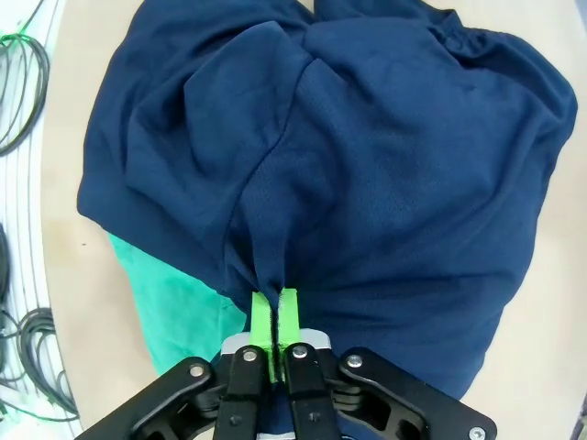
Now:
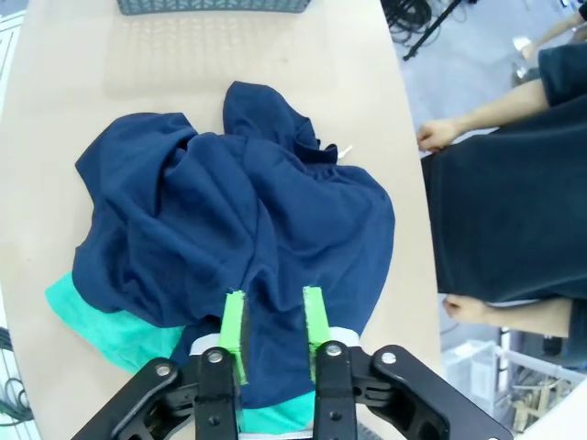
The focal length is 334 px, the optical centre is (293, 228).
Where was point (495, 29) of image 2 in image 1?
out of view
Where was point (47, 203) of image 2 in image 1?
hidden
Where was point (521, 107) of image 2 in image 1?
out of view
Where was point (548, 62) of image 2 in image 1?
out of view
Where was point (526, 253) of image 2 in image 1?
out of view
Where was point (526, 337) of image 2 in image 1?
out of view
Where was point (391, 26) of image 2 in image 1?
out of view
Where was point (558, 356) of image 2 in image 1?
out of view
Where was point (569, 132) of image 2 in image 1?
out of view
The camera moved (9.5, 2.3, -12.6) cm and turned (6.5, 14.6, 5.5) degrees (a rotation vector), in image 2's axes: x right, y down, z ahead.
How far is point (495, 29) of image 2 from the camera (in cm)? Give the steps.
Match in image 1: out of view, so can't triangulate
Estimated depth ≈ 180.1 cm
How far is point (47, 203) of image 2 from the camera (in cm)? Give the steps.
Match in image 1: hidden, so can't triangulate
Estimated depth ≈ 32.8 cm
